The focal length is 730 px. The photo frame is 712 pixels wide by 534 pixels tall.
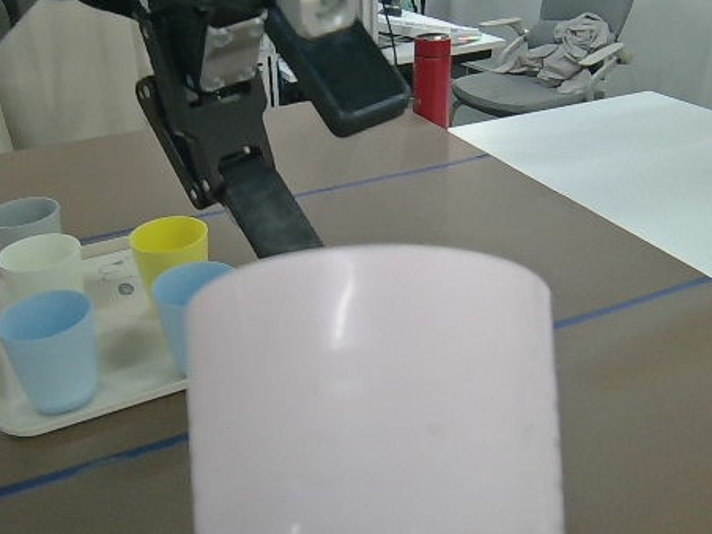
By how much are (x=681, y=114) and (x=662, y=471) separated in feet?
3.904

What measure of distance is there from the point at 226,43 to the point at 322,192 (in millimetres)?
701

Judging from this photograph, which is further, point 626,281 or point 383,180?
point 383,180

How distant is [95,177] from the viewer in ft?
3.496

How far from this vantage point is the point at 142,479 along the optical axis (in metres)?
0.542

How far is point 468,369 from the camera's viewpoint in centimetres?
12.8

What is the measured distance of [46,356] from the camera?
561 millimetres

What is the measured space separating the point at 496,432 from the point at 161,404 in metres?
0.528

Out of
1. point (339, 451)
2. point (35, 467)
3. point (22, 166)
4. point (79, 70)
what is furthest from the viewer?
point (79, 70)

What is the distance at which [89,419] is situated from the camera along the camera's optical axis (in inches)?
23.46

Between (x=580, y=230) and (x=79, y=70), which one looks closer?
(x=580, y=230)

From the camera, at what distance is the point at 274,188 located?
0.352 m

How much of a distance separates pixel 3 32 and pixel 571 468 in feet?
1.530

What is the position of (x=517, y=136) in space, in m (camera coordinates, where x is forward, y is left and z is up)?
(1.448, -0.317, 0.258)

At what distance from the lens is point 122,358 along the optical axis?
2.202 ft

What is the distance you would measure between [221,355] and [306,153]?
3.312 feet

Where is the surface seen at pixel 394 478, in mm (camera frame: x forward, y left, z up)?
(123, -6, -35)

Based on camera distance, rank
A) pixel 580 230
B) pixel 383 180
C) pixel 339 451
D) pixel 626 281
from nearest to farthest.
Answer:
pixel 339 451 < pixel 626 281 < pixel 580 230 < pixel 383 180

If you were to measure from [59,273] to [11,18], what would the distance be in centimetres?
40.9

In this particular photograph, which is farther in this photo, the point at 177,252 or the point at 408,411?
the point at 177,252

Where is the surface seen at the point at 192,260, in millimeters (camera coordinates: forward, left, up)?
(687, 156, 6)

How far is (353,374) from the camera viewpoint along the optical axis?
0.405ft

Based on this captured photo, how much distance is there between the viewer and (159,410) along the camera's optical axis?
60.9cm
